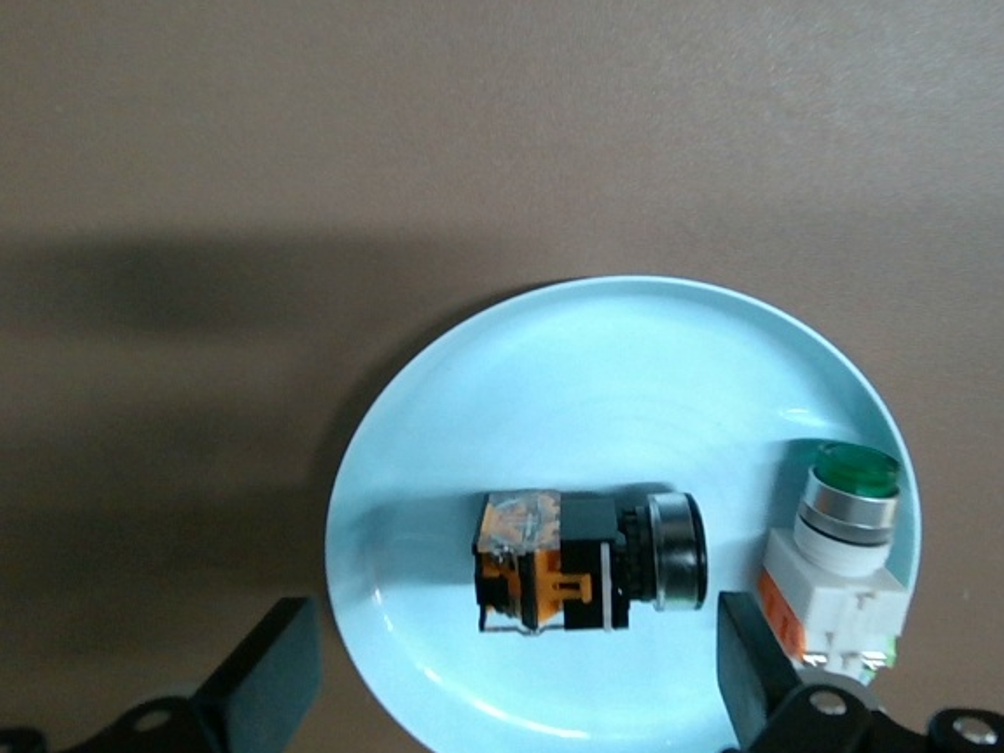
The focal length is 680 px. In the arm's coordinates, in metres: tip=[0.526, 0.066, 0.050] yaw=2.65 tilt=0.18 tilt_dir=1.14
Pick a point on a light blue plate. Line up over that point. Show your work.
Light blue plate: at (592, 366)
Spot straight below the gripper: (526, 546)
Offset right in the image ≈ 0.021 m
Offset up in the image ≈ 0.044 m
Image right, in the arm's axes = (cos(yaw), sin(yaw)) = (cos(2.65), sin(2.65)) = (-0.882, 0.472)
Image up, in the arm's axes = (-sin(yaw), cos(yaw)) = (-0.472, -0.882)
Move = offset right * image right + offset up * image up = 0.021 * (-0.882, 0.472) + 0.044 * (-0.472, -0.882) = (-0.039, -0.029) m
Target = tip + move = (0.526, 0.066) + (-0.039, -0.029) = (0.487, 0.037) m
Length of the move = sqrt((-0.039)^2 + (-0.029)^2) = 0.049 m
Already lined up (within 0.02 m)? 0.049 >= 0.02, so no
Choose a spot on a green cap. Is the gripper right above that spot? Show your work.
Green cap: at (840, 566)
Spot straight below the gripper: (526, 546)
Offset right in the image ≈ 0.091 m
Offset up in the image ≈ -0.011 m
Image right, in the arm's axes = (cos(yaw), sin(yaw)) = (cos(2.65), sin(2.65)) = (-0.882, 0.472)
Image up, in the arm's axes = (-sin(yaw), cos(yaw)) = (-0.472, -0.882)
Move = offset right * image right + offset up * image up = 0.091 * (-0.882, 0.472) + (-0.011) * (-0.472, -0.882) = (-0.075, 0.053) m
Target = tip + move = (0.526, 0.066) + (-0.075, 0.053) = (0.451, 0.119) m
Length of the move = sqrt((-0.075)^2 + 0.053^2) = 0.092 m
Lined up (within 0.02 m)? 0.092 >= 0.02, so no
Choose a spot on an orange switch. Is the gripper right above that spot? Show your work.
Orange switch: at (585, 559)
Spot straight below the gripper: (526, 546)
Offset right in the image ≈ 0.017 m
Offset up in the image ≈ -0.004 m
Image right, in the arm's axes = (cos(yaw), sin(yaw)) = (cos(2.65), sin(2.65)) = (-0.882, 0.472)
Image up, in the arm's axes = (-sin(yaw), cos(yaw)) = (-0.472, -0.882)
Move = offset right * image right + offset up * image up = 0.017 * (-0.882, 0.472) + (-0.004) * (-0.472, -0.882) = (-0.013, 0.012) m
Target = tip + move = (0.526, 0.066) + (-0.013, 0.012) = (0.513, 0.078) m
Length of the move = sqrt((-0.013)^2 + 0.012^2) = 0.018 m
Lined up (within 0.02 m)? 0.018 < 0.02, so yes
